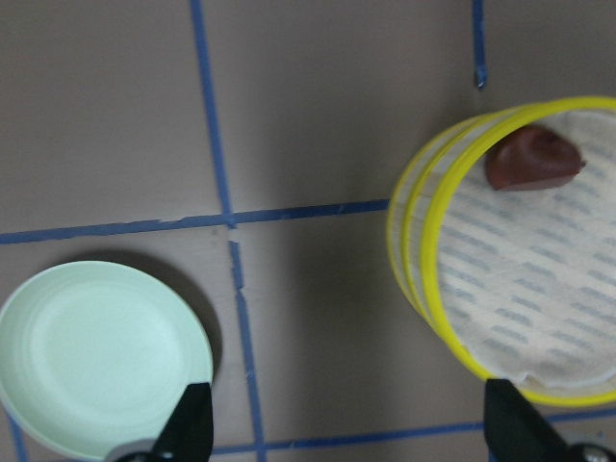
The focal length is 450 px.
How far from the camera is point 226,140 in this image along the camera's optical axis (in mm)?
412

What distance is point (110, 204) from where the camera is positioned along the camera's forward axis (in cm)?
41.7

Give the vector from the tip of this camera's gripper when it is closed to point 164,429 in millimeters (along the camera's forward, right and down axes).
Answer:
(-41, -51, -5)

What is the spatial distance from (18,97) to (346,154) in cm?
30.1

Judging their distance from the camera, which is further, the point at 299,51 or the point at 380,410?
the point at 380,410

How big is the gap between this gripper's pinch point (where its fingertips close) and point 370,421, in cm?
33.5

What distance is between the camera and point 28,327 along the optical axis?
1.391 feet

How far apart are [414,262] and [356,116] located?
0.155 metres

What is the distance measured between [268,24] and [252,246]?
202mm

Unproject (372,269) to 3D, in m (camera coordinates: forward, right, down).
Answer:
(0.436, 0.061, 0.035)

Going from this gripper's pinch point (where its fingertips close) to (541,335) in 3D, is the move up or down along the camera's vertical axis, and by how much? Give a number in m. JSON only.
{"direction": "down", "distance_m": 0.024}

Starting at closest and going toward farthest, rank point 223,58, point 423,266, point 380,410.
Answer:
1. point 423,266
2. point 223,58
3. point 380,410

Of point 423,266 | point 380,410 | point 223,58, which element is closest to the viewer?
point 423,266

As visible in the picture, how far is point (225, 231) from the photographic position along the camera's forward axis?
42.5cm

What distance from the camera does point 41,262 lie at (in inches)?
16.69

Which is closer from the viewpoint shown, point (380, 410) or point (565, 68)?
point (565, 68)

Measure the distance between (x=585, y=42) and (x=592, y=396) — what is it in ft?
1.013

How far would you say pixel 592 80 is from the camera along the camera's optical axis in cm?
41.3

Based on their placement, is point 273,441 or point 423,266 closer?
point 423,266

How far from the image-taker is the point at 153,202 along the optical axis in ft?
1.373

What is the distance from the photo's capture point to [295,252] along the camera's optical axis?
1.414ft

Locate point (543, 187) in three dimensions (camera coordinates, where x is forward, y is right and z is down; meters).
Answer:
(0.325, 0.170, -0.033)

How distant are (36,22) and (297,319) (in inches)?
14.08

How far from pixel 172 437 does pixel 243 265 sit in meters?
0.319

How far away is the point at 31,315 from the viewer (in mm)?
421

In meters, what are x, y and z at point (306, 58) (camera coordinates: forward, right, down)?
(0.402, -0.004, -0.157)

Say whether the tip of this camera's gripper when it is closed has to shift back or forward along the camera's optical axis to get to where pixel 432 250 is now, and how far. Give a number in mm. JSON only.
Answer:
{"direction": "forward", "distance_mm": 144}
